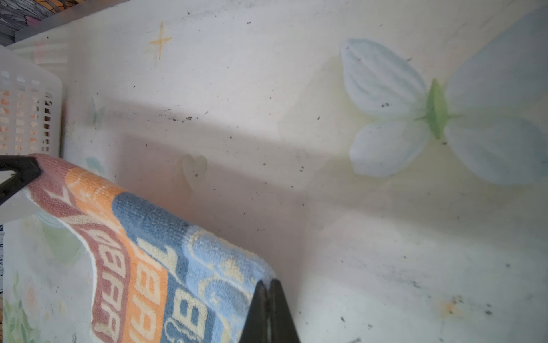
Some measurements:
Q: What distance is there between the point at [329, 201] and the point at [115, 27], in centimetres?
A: Looks like 31.9cm.
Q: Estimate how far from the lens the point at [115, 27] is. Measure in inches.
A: I'd estimate 9.4in.
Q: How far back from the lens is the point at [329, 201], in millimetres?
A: That's 135mm.
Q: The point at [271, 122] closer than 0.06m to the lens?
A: no
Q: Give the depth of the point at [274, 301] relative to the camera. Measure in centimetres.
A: 7.7cm, roughly.
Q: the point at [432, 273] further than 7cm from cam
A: yes
